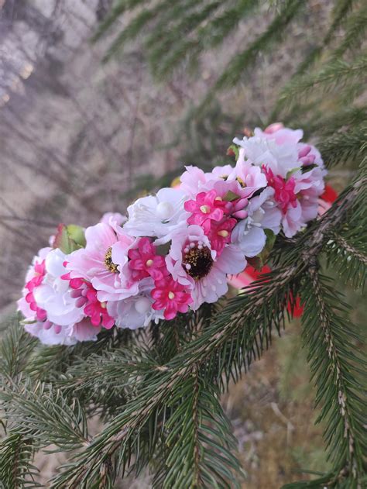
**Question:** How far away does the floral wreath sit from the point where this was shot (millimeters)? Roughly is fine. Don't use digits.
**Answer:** two hundred forty-three millimetres

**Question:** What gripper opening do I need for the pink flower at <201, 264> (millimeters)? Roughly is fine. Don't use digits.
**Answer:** forty millimetres

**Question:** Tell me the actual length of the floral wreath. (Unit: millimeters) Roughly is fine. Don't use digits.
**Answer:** one hundred seventy-nine millimetres

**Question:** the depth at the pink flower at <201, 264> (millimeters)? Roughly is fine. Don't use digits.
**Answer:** two hundred fifty-one millimetres

